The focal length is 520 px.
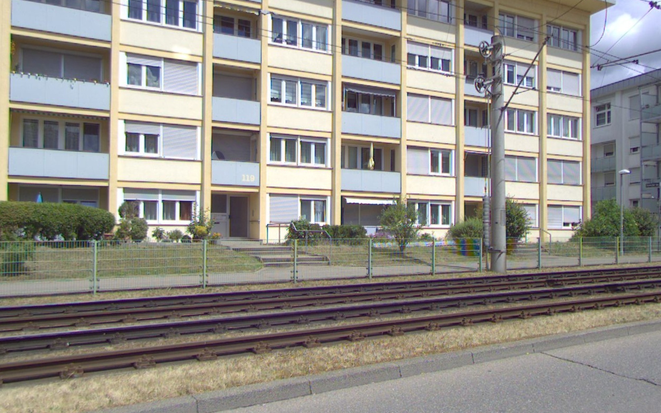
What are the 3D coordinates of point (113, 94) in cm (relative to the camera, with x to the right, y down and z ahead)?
(-852, -420, 1993)

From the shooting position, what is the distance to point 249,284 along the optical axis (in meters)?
12.8

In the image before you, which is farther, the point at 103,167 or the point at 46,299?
the point at 103,167

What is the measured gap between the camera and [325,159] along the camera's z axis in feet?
81.1

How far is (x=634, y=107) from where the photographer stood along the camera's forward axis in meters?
47.1

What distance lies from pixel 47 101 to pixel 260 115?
8.43 m

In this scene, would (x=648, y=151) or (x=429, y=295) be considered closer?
(x=429, y=295)

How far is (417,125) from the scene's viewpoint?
2720 centimetres

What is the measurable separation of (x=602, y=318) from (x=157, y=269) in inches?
434

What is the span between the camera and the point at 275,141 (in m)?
24.0

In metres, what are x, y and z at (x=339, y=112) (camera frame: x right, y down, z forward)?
(0.40, -4.30, 24.84)

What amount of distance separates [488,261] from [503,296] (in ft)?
21.8

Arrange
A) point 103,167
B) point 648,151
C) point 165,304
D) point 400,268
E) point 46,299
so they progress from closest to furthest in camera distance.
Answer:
point 165,304
point 46,299
point 400,268
point 103,167
point 648,151

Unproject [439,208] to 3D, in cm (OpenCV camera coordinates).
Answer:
(589, 12, 2840)

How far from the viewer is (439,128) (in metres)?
27.9

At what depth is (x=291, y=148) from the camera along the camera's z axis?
80.1 feet

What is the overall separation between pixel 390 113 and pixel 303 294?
56.6 ft

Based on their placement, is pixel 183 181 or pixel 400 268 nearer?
pixel 400 268

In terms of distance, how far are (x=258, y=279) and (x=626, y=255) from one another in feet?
56.4

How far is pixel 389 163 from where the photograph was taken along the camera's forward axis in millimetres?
27488

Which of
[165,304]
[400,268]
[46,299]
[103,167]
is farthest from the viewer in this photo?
[103,167]

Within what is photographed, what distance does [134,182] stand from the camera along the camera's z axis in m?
20.5

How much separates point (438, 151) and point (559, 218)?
950 cm
